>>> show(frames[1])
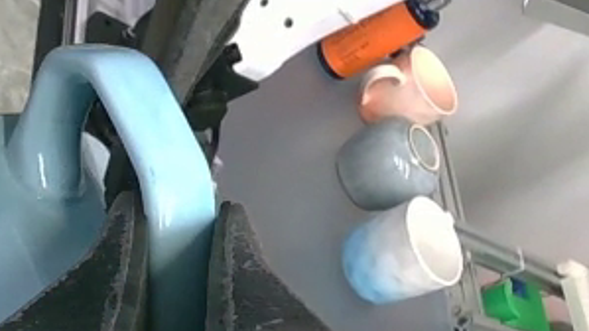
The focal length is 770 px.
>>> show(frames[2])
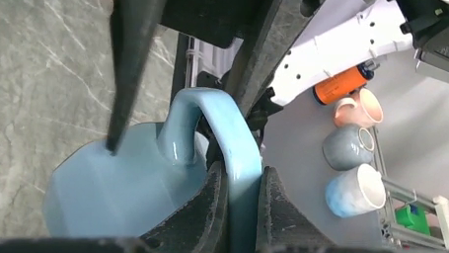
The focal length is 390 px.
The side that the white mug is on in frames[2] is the right.
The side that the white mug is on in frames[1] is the right.
